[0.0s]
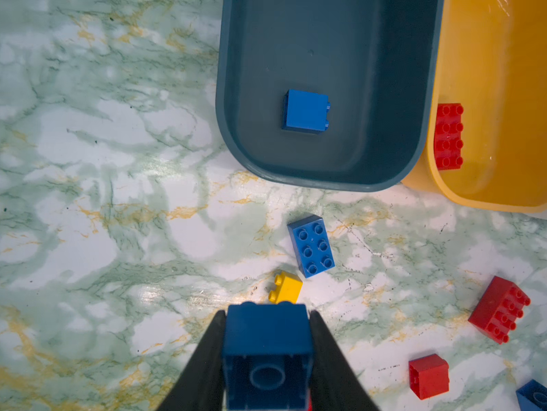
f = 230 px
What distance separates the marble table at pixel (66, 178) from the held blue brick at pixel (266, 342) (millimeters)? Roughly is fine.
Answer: About 220 mm
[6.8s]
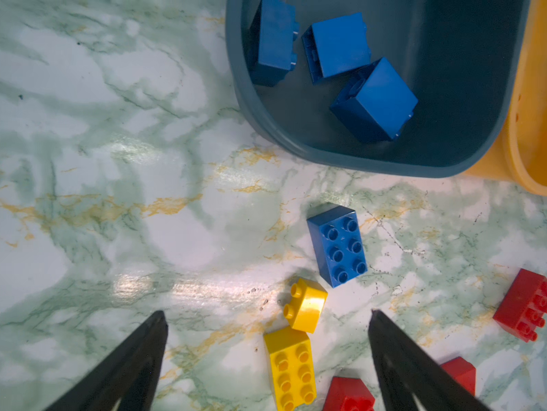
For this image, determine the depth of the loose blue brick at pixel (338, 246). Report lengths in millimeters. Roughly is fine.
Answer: About 174 mm
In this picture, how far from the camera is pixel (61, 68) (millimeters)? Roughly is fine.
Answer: About 121 mm
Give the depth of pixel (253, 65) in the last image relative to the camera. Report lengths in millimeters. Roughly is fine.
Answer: About 128 mm
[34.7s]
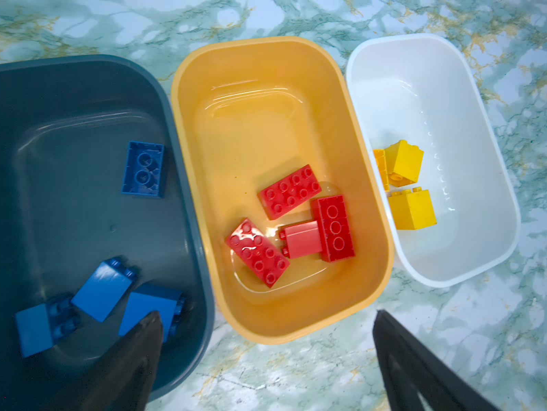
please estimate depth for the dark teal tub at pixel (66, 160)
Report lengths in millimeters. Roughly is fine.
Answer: About 216 mm
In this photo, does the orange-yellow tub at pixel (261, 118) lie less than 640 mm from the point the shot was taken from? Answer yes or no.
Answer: Yes
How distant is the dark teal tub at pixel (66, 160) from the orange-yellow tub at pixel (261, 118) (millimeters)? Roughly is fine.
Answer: About 205 mm
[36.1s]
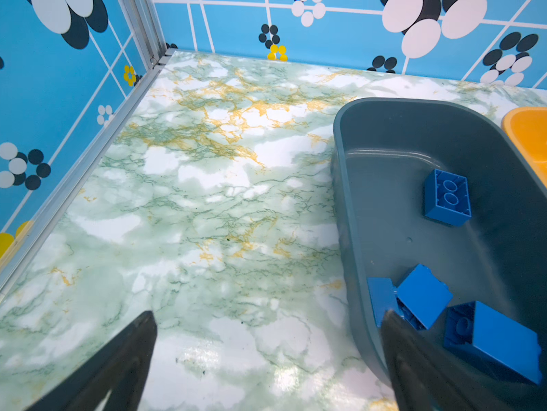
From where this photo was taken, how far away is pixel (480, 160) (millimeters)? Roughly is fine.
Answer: About 245 mm
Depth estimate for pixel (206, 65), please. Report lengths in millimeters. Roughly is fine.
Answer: About 381 mm
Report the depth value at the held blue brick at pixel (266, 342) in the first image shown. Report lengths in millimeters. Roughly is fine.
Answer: About 75 mm
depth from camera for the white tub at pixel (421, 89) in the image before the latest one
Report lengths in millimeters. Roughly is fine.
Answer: About 311 mm
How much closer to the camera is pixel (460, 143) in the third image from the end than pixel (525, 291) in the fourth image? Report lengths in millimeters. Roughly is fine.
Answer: 57 mm
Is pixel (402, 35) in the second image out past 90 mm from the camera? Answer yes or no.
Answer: Yes
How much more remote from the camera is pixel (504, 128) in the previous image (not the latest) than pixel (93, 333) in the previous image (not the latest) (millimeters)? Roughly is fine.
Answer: About 151 mm
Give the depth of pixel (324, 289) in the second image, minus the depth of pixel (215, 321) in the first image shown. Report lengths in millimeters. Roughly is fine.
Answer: 101 mm
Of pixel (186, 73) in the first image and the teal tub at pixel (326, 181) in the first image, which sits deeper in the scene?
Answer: Pixel (186, 73) in the first image
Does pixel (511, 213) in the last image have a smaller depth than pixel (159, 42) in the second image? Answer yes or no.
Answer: No
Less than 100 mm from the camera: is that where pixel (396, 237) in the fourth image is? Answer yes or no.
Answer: No
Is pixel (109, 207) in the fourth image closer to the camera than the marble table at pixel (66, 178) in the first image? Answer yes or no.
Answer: No
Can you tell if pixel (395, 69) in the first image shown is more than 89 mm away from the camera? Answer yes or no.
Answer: Yes
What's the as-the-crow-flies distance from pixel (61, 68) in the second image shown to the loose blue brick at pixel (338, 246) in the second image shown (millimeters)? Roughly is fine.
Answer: About 202 mm
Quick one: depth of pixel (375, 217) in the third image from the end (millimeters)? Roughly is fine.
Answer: About 205 mm
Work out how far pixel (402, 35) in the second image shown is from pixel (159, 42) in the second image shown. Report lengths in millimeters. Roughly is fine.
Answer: About 182 mm
